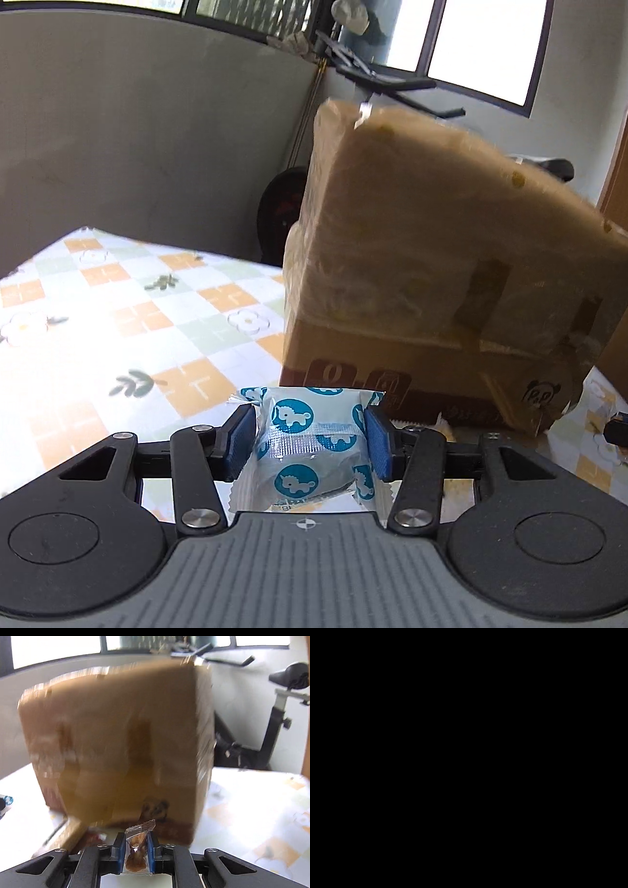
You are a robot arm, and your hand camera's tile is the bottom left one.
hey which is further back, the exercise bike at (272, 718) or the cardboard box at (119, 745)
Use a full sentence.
As for the exercise bike at (272, 718) and the cardboard box at (119, 745), the farther away is the exercise bike.
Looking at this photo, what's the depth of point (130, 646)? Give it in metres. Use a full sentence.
In camera coordinates, point (130, 646) has a depth of 1.447 metres.
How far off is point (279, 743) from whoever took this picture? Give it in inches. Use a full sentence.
Point (279, 743) appears at a camera distance of 39.0 inches.
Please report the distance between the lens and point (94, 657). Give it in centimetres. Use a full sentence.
The camera is separated from point (94, 657) by 114.6 centimetres.
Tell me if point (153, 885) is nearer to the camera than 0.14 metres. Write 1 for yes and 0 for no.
0
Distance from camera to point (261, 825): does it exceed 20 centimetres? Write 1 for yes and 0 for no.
1
